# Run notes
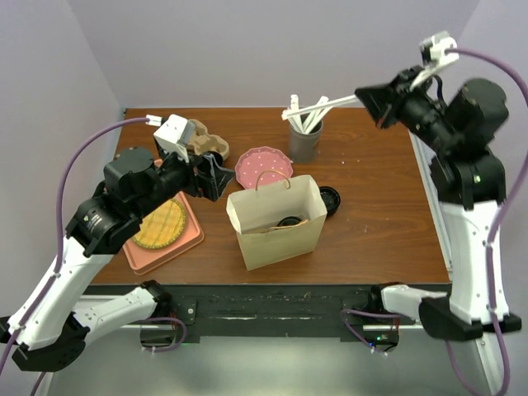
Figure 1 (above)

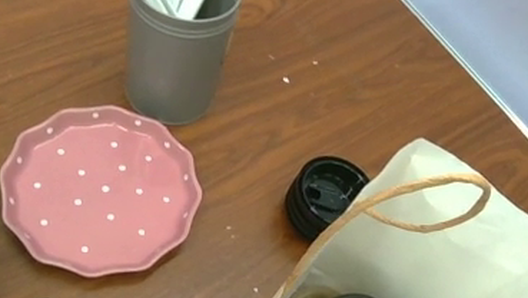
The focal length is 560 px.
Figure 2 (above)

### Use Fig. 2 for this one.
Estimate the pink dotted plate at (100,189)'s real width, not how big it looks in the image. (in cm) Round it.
~19 centimetres

